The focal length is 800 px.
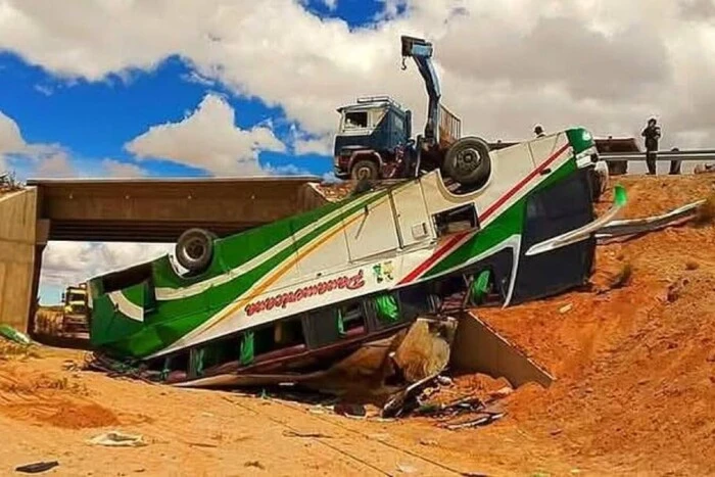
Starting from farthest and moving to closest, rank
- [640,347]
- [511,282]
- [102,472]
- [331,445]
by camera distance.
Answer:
[511,282], [640,347], [331,445], [102,472]

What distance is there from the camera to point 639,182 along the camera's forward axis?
18906 millimetres

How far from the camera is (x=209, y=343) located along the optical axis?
14.7m

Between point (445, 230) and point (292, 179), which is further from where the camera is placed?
point (292, 179)

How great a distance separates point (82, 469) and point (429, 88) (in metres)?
16.3

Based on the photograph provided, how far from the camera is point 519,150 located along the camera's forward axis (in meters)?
14.5

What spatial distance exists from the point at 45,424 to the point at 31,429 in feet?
1.31

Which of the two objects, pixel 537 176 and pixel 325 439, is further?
pixel 537 176

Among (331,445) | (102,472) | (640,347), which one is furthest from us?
(640,347)

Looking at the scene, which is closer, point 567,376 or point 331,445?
point 331,445

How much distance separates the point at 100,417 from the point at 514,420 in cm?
541

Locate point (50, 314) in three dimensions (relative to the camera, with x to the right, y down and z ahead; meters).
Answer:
(-12.36, 3.04, 32.09)

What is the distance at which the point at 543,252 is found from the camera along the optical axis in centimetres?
1411

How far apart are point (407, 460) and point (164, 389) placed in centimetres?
671

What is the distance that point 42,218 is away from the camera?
89.1ft

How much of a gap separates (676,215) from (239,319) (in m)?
9.05

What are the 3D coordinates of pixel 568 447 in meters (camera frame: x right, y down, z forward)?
(2.45, 2.43, 9.25)

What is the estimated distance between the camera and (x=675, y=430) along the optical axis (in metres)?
8.65

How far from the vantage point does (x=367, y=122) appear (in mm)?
24031

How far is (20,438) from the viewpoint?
338 inches

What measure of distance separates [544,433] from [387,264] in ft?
16.4

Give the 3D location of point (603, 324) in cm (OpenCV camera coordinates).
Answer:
(383, 134, 1243)

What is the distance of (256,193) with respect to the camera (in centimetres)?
2425
